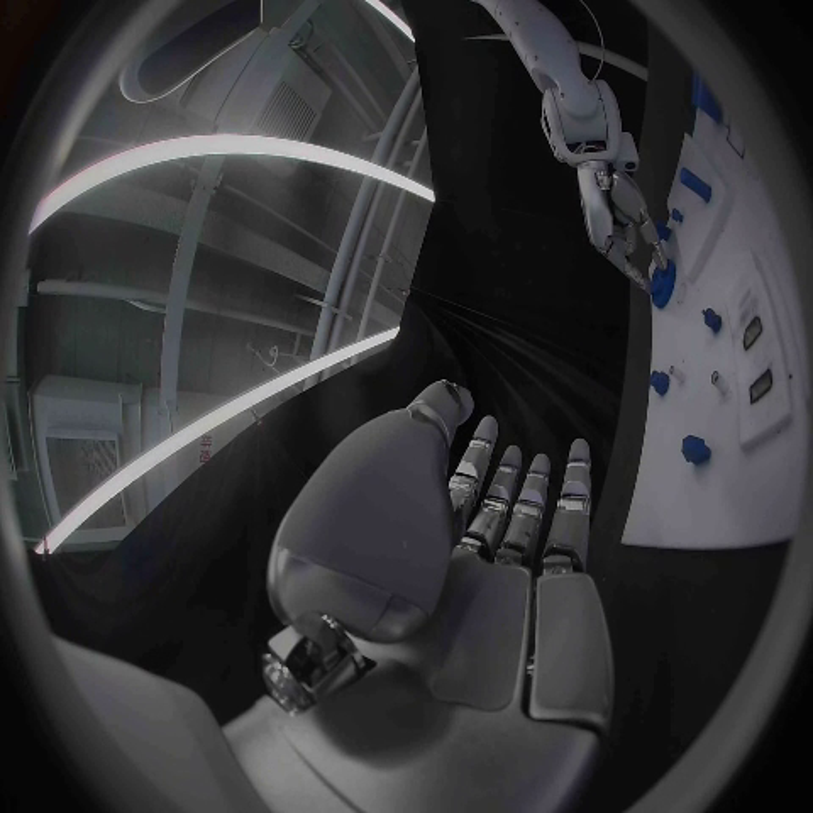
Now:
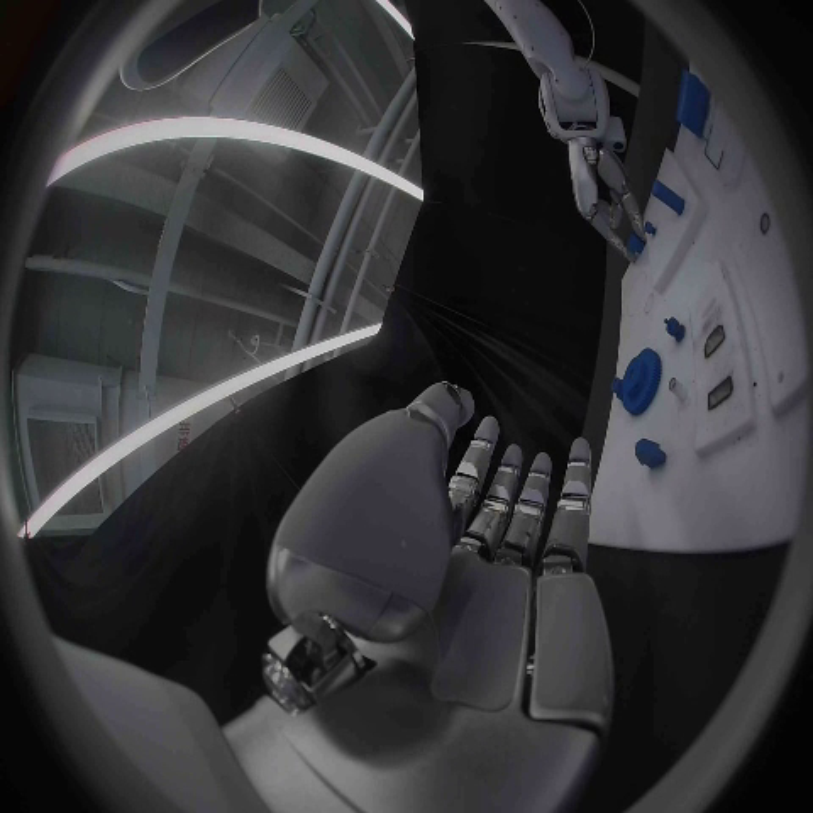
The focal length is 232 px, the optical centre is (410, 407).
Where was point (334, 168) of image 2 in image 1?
[343, 176]
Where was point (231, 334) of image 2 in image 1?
[249, 347]
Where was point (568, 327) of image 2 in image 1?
[588, 320]
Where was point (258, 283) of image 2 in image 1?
[273, 295]
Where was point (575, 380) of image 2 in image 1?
[597, 373]
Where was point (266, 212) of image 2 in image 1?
[278, 225]
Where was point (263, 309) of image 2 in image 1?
[280, 320]
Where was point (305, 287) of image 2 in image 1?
[321, 296]
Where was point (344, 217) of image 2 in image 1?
[356, 224]
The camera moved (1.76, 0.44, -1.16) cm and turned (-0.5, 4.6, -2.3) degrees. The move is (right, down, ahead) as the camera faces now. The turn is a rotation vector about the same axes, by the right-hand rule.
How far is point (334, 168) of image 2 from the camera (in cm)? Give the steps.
Match in image 1: (343, 176)
Lens distortion: too large to triangulate
Depth ≈ 215.1 cm
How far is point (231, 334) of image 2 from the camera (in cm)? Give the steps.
Match in image 1: (249, 347)
Lens distortion: too large to triangulate
Depth ≈ 207.7 cm
